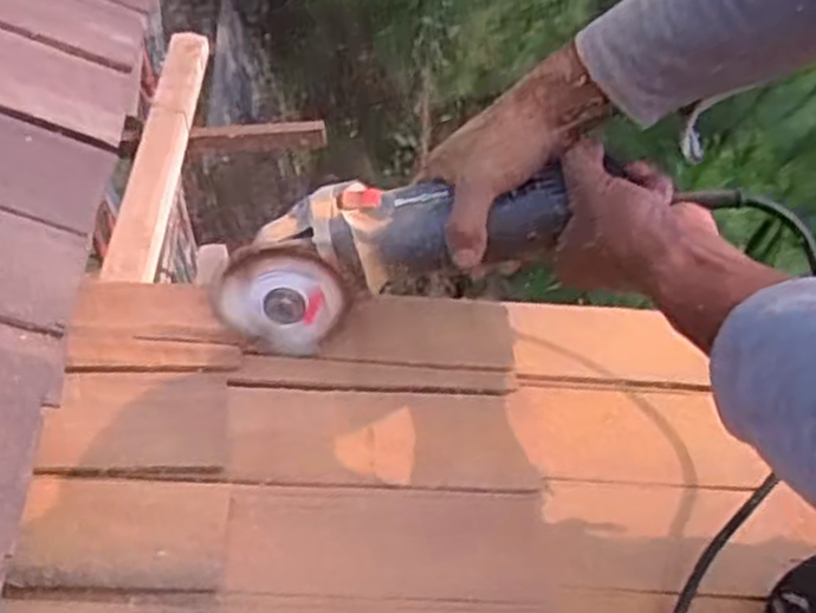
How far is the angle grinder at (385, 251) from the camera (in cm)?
62.8
